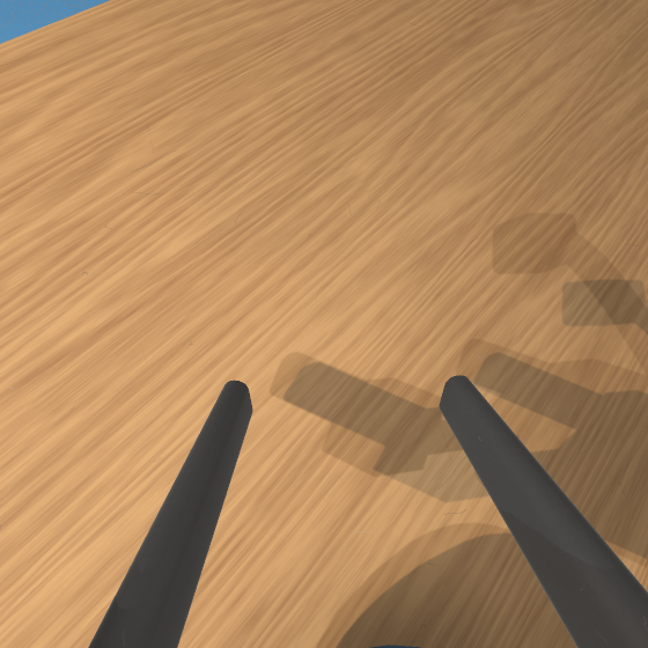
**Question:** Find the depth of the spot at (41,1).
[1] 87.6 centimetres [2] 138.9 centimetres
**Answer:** 1

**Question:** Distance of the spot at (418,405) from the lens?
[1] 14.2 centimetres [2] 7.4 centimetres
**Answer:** 1

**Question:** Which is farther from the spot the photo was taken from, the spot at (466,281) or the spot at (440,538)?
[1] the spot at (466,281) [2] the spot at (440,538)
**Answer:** 1

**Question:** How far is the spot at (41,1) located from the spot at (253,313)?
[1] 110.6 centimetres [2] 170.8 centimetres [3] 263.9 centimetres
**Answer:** 2

